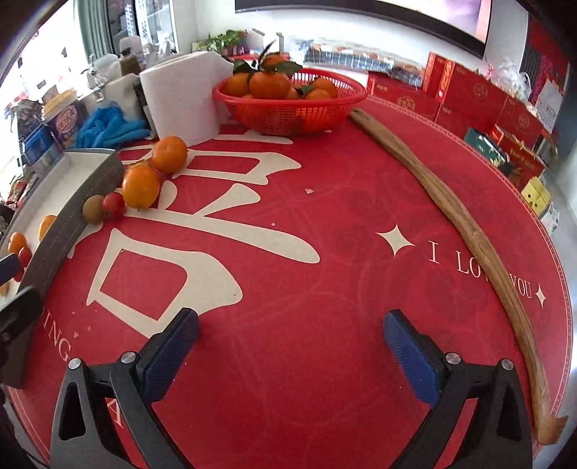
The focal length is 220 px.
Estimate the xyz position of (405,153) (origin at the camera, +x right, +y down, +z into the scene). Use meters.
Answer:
(0.117, -0.094, 0.190)

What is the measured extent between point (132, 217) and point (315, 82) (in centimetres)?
24.6

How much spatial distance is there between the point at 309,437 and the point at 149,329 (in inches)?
4.18

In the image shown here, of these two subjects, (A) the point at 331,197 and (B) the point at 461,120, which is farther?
(B) the point at 461,120

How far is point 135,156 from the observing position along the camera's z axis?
20.7cm

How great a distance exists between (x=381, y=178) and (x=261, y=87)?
141 millimetres

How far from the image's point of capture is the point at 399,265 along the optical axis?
0.131 m

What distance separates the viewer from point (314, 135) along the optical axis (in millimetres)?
213

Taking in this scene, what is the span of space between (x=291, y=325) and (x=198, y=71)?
229 millimetres

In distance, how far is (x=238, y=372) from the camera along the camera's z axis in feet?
0.320

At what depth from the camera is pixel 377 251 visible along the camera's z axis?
13.7 centimetres

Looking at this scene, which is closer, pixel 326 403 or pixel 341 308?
pixel 326 403

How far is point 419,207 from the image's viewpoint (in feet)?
0.526

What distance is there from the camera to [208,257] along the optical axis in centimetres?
13.3

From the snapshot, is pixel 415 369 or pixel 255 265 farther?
pixel 255 265

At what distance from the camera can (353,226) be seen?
0.147m

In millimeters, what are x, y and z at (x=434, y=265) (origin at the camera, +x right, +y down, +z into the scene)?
(99, 13, 131)

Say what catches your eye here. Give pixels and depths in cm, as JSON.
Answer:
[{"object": "paper towel roll", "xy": [180, 96], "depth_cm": 15.9}, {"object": "long wooden stick", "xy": [468, 231], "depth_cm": 13.8}]
